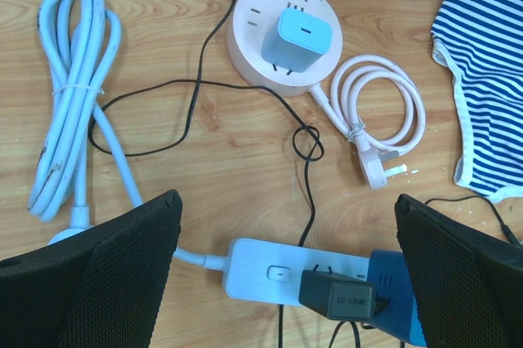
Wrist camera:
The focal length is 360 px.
<question>Sliding a ruler held flat across the picture from its bottom edge upward, which of the light blue plug or the black plug adapter does the ruler reach first?</question>
<answer>the black plug adapter</answer>
<question>When handing tools across in bottom-to-top image order, which of the light blue plug or the black plug adapter passes over first?</question>
<answer>the black plug adapter</answer>
